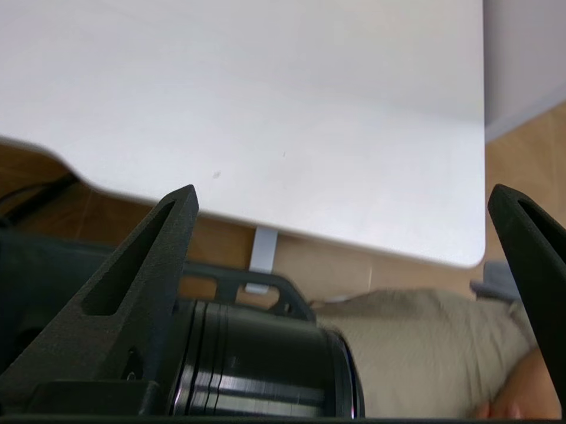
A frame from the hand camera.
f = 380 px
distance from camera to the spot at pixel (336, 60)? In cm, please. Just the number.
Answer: 44
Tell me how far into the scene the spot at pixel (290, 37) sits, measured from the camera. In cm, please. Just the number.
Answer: 43
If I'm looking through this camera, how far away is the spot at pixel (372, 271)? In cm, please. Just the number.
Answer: 113
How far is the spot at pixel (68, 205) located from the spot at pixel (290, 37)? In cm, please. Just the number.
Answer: 84
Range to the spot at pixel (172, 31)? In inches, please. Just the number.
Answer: 15
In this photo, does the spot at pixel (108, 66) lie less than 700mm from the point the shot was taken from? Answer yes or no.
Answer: yes
